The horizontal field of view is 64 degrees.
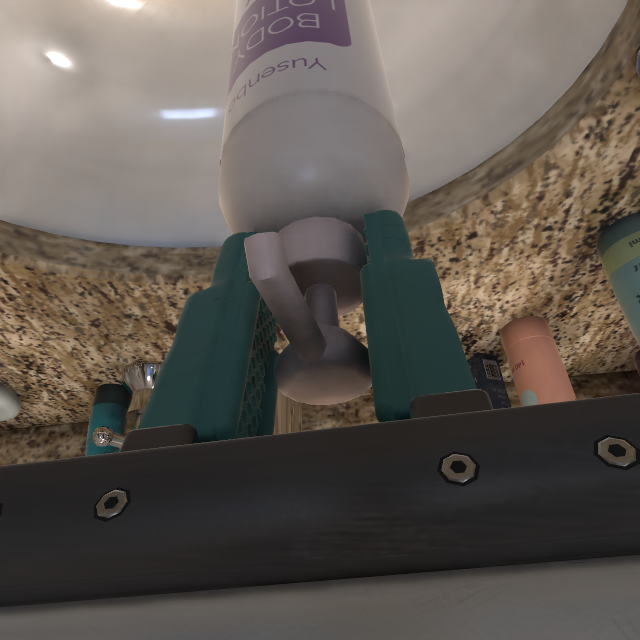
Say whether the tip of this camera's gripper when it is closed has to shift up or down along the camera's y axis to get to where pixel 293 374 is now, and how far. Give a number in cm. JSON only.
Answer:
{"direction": "down", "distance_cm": 3.0}

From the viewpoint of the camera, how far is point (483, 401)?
79mm

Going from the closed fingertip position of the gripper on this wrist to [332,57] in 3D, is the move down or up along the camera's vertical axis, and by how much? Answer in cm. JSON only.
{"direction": "up", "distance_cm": 6.6}

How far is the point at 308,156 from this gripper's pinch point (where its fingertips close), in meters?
0.03

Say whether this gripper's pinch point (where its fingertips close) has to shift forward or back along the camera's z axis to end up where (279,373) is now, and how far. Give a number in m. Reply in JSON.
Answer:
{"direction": "back", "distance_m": 0.028}

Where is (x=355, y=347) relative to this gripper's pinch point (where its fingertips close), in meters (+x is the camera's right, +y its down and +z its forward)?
(0.009, 0.023, -0.030)

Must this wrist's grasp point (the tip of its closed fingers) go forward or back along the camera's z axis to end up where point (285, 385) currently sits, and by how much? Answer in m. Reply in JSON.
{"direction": "back", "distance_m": 0.025}

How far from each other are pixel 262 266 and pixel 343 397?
0.169ft

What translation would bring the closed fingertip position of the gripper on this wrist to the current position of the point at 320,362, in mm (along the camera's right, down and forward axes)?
(1, 27, -33)

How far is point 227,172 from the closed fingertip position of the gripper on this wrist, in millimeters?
39

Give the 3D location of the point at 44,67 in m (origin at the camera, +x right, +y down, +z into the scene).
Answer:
(-0.193, -0.177, 0.359)

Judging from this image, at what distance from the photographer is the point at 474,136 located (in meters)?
0.33

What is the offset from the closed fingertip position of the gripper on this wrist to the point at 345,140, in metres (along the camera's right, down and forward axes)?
(0.008, -0.033, -0.010)

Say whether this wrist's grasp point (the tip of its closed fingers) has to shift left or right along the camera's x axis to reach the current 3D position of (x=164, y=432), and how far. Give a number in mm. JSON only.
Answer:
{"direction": "left", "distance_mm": 25}

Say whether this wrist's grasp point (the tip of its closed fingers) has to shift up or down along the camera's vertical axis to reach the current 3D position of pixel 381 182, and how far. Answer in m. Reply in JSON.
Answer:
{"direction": "up", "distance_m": 0.023}

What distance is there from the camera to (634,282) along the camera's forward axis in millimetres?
300

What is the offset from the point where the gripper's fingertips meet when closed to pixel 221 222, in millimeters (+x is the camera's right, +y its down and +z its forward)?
(-72, -55, 227)

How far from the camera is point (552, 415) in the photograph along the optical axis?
6.4cm
